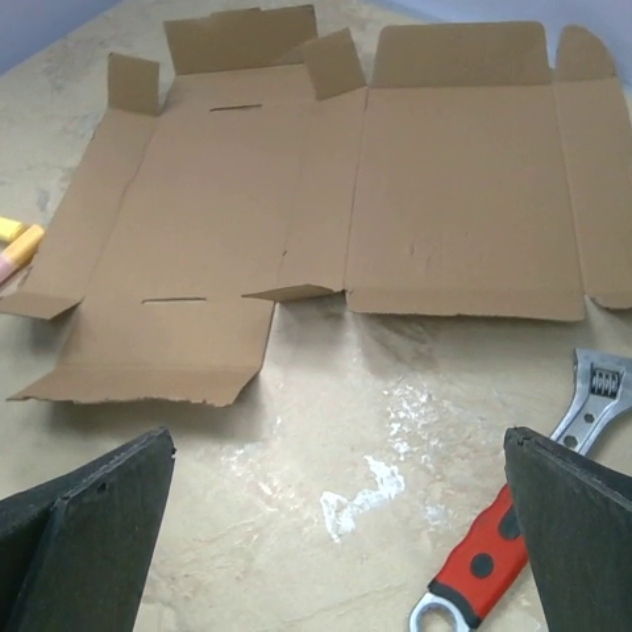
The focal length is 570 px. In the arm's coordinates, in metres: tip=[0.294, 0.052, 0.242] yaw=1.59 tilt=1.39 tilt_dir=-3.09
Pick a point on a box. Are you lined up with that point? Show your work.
Box: at (431, 191)
Going straight down, the gripper lands at: (408, 577)
Offset right in the picture ≈ 0.040 m
Offset up in the picture ≈ 0.316 m
Picture right, in the arm's axes = (cos(yaw), sin(yaw)) = (cos(1.59), sin(1.59)) = (-0.019, 1.000)
Picture up, in the arm's axes = (-sin(yaw), cos(yaw)) = (-1.000, -0.019)
Move = offset right * picture right + offset up * picture up = 0.040 * (-0.019, 1.000) + 0.316 * (-1.000, -0.019) = (-0.317, 0.034) m
Target = tip + move = (0.294, 0.052) + (-0.317, 0.034) = (-0.023, 0.086) m
Distance to move = sqrt((-0.317)^2 + 0.034^2) = 0.319 m
Lined up (within 0.02 m)? 0.319 >= 0.02, so no
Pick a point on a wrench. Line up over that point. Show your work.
Wrench: at (620, 382)
Going straight down, the gripper lands at: (408, 577)
Offset right in the picture ≈ 0.145 m
Offset up in the picture ≈ 0.110 m
Picture right, in the arm's axes = (cos(yaw), sin(yaw)) = (cos(1.59), sin(1.59)) = (-0.019, 1.000)
Picture up, in the arm's axes = (-sin(yaw), cos(yaw)) = (-1.000, -0.019)
Move = offset right * picture right + offset up * picture up = 0.145 * (-0.019, 1.000) + 0.110 * (-1.000, -0.019) = (-0.113, 0.143) m
Target = tip + move = (0.294, 0.052) + (-0.113, 0.143) = (0.181, 0.195) m
Distance to move = sqrt((-0.113)^2 + 0.143^2) = 0.182 m
Lined up before the move (within 0.02 m)? 0.182 >= 0.02, so no
